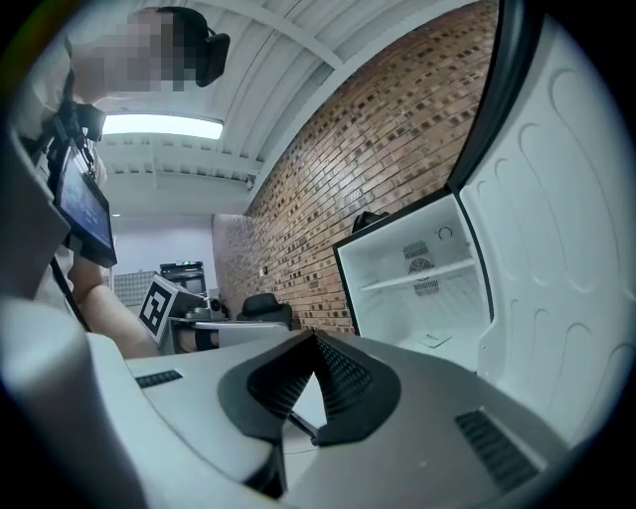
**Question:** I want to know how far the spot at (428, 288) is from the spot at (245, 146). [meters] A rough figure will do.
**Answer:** 2.2 m

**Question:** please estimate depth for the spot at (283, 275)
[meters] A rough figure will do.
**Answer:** 1.4 m

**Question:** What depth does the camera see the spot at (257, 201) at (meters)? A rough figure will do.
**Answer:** 1.8 m

